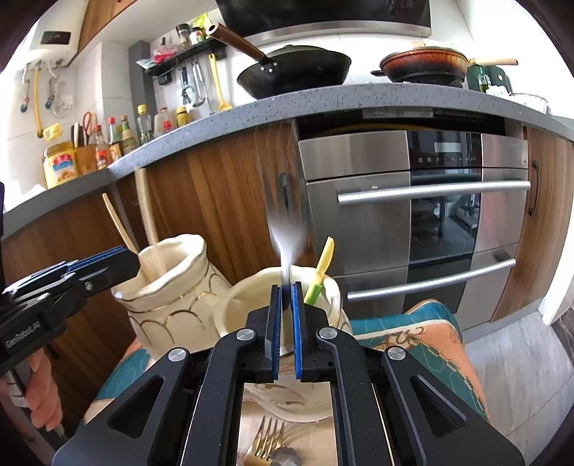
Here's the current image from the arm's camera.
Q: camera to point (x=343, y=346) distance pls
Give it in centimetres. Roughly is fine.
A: approximately 7 centimetres
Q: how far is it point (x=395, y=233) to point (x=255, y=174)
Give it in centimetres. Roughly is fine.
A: approximately 29 centimetres
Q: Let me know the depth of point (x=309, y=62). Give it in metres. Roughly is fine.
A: approximately 0.43 metres
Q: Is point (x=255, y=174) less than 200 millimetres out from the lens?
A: no
